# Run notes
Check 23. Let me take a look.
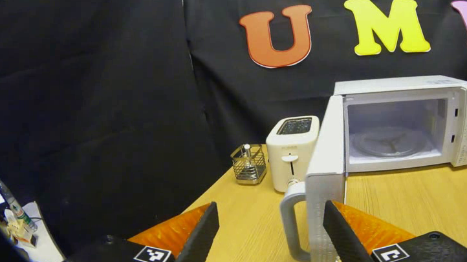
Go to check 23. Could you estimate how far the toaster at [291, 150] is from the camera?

41 cm

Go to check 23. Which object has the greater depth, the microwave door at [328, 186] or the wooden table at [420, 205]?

The wooden table

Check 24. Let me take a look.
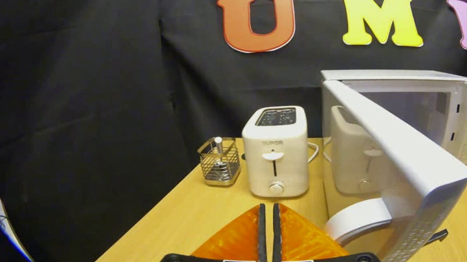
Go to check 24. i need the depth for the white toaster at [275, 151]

34 cm

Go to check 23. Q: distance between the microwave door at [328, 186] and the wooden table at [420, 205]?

35 cm

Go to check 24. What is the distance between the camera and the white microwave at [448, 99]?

24 cm

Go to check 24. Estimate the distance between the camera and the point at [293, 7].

59 cm

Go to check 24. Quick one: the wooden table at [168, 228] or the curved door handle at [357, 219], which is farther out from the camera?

The wooden table

